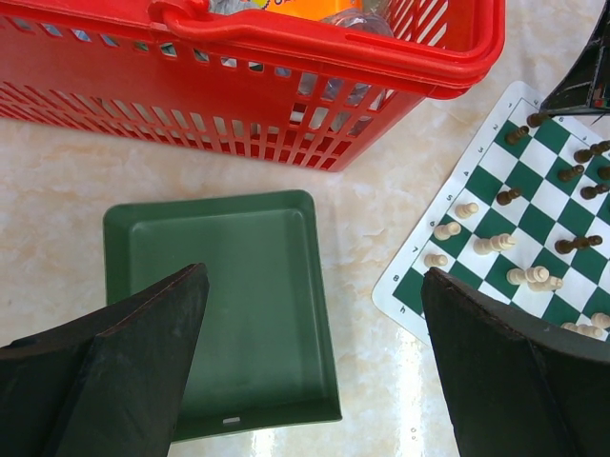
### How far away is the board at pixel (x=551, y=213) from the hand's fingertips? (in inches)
~15.5 in

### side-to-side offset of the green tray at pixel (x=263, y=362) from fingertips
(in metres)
left: 0.046 m

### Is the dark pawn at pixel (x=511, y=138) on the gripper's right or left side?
right

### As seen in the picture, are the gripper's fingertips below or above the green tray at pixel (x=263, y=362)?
above

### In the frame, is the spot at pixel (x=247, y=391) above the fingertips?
no

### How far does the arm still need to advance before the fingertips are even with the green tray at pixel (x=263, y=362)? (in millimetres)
~51 mm

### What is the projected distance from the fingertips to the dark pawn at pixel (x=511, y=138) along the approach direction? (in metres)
~0.279 m

